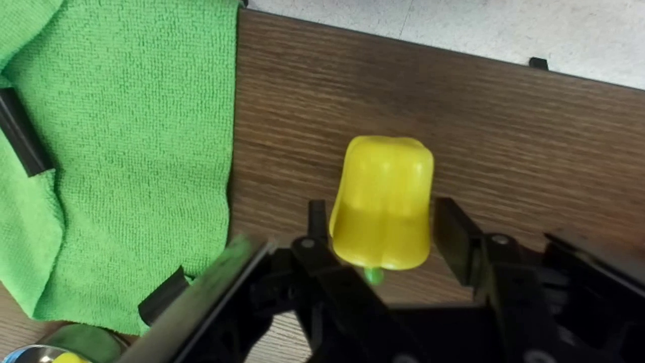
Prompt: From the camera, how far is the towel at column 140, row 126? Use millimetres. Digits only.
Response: 213

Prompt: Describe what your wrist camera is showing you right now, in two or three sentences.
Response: A yellow toy-like bell pepper with a green stem sits between the black gripper fingers, above a brown wood-grain surface. A green cloth lies on the left, with dark strips at its edges. Part of a shiny rounded object with something yellow in it shows in the bottom left corner, and a pale floor is visible at the top right.

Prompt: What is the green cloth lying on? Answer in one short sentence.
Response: The green cloth is lying on the brown wood-grain surface.

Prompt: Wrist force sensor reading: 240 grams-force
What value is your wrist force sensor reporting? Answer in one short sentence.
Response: The wrist force sensor is reporting 240 grams-force.

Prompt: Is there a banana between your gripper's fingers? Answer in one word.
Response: No

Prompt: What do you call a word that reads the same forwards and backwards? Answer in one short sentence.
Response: A word that reads the same in both directions is called a palindrome.

